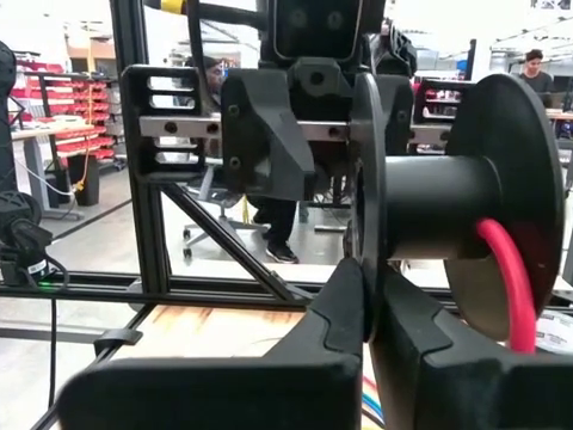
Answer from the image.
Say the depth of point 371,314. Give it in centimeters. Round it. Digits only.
8
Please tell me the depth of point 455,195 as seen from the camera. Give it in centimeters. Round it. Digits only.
11
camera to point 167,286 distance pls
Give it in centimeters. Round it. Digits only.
69
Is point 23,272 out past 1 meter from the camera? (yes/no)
No
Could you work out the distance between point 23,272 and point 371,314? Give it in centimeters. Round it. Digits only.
76
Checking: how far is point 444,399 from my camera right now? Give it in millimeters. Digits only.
48
